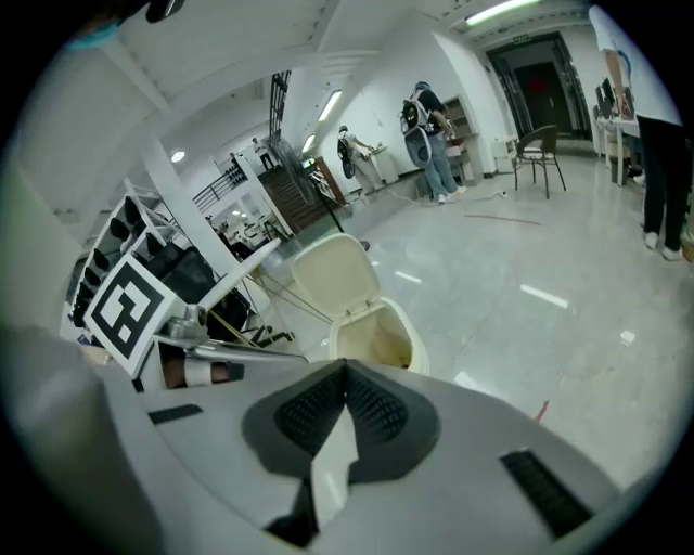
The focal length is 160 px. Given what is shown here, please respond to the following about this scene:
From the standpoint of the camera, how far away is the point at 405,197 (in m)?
2.415

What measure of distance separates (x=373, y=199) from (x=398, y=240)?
3.926 feet

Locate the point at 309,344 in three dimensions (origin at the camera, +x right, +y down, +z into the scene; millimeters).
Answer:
(-282, 451, 1058)

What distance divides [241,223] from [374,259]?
606.4 cm

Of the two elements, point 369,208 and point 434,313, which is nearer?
point 434,313

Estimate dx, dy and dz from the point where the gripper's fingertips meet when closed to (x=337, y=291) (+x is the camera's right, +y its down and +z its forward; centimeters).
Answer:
(-2.9, -1.8, 34.1)

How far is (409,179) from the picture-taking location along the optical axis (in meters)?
2.546

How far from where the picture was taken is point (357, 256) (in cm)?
39.8

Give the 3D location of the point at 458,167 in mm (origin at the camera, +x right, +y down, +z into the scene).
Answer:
(1604, -1663, 1909)

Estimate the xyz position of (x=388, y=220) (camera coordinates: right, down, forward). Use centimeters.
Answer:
(54.4, -83.2, 224.1)

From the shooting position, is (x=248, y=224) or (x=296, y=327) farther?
(x=248, y=224)

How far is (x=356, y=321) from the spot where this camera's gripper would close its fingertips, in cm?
39.0

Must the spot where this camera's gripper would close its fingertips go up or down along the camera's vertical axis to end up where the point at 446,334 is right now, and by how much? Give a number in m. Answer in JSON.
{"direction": "down", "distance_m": 0.204}

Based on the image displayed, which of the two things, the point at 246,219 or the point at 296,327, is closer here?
the point at 296,327

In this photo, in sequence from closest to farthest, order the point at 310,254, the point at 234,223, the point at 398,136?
1. the point at 310,254
2. the point at 398,136
3. the point at 234,223

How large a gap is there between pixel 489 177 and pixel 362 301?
118.85 inches

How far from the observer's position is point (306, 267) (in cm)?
39.7

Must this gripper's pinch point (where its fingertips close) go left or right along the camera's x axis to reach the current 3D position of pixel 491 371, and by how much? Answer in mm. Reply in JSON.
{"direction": "right", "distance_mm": 534}

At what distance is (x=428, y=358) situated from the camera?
0.625m

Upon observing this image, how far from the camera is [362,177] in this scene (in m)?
3.329

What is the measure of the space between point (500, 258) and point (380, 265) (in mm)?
910

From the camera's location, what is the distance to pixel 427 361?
12.00 inches

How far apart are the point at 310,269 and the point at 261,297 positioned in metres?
1.849

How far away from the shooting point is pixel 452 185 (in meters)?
1.804

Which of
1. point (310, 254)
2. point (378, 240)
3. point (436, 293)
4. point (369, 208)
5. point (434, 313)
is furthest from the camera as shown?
point (369, 208)

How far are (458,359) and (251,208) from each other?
698.9cm

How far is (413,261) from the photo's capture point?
1.222m
